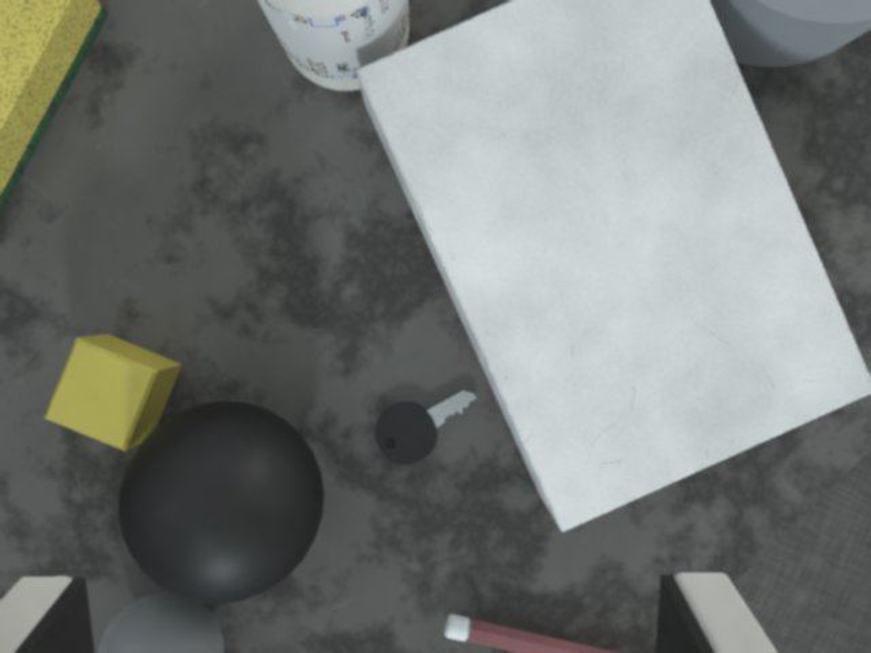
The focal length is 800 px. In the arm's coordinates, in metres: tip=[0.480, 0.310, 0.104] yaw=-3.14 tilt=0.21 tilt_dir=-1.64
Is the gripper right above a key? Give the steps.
Key: pixel (415, 427)
Where the gripper would land: (400, 439)
Gap right in the image ≈ 0.006 m
Gap up in the image ≈ 0.004 m
Image right, in the arm's axes = (cos(yaw), sin(yaw)) = (cos(-3.14), sin(-3.14)) = (-1.000, -0.002)
Image up, in the arm's axes = (-sin(yaw), cos(yaw)) = (0.002, -1.000)
Move = gap right * image right + gap up * image up = 0.006 * (-1.000, -0.002) + 0.004 * (0.002, -1.000) = (-0.006, -0.004) m
New position = tip + move = (0.480, 0.310) + (-0.006, -0.004) = (0.474, 0.306) m
Distance to move = sqrt((-0.006)^2 + (-0.004)^2) = 0.007 m
Lined up (within 0.02 m)? 0.007 < 0.02, so yes
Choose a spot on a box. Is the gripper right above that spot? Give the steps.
Box: pixel (614, 240)
Where the gripper would land: (400, 439)
Gap right in the image ≈ 0.069 m
Gap up in the image ≈ 0.071 m
Image right, in the arm's axes = (cos(yaw), sin(yaw)) = (cos(-3.14), sin(-3.14)) = (-1.000, -0.002)
Image up, in the arm's axes = (-sin(yaw), cos(yaw)) = (0.002, -1.000)
Move = gap right * image right + gap up * image up = 0.069 * (-1.000, -0.002) + 0.071 * (0.002, -1.000) = (-0.069, -0.071) m
New position = tip + move = (0.480, 0.310) + (-0.069, -0.071) = (0.411, 0.239) m
Distance to move = sqrt((-0.069)^2 + (-0.071)^2) = 0.099 m
Lined up (within 0.02 m)? 0.099 >= 0.02, so no
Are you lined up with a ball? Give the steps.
Ball: pixel (221, 502)
Where the gripper would land: (400, 439)
Gap right in the image ≈ -0.052 m
Gap up in the image ≈ -0.008 m
Image right, in the arm's axes = (cos(yaw), sin(yaw)) = (cos(-3.14), sin(-3.14)) = (-1.000, -0.002)
Image up, in the arm's axes = (-sin(yaw), cos(yaw)) = (0.002, -1.000)
Move = gap right * image right + gap up * image up = -0.052 * (-1.000, -0.002) + (-0.008) * (0.002, -1.000) = (0.052, 0.008) m
New position = tip + move = (0.480, 0.310) + (0.052, 0.008) = (0.532, 0.318) m
Distance to move = sqrt(0.052^2 + 0.008^2) = 0.053 m
Lined up (within 0.02 m)? 0.053 >= 0.02, so no
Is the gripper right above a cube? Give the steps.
Cube: pixel (112, 391)
Where the gripper would land: (400, 439)
Gap right in the image ≈ -0.097 m
Gap up in the image ≈ 0.022 m
Image right, in the arm's axes = (cos(yaw), sin(yaw)) = (cos(-3.14), sin(-3.14)) = (-1.000, -0.002)
Image up, in the arm's axes = (-sin(yaw), cos(yaw)) = (0.002, -1.000)
Move = gap right * image right + gap up * image up = -0.097 * (-1.000, -0.002) + 0.022 * (0.002, -1.000) = (0.097, -0.022) m
New position = tip + move = (0.480, 0.310) + (0.097, -0.022) = (0.577, 0.288) m
Distance to move = sqrt(0.097^2 + (-0.022)^2) = 0.099 m
Lined up (within 0.02 m)? 0.099 >= 0.02, so no
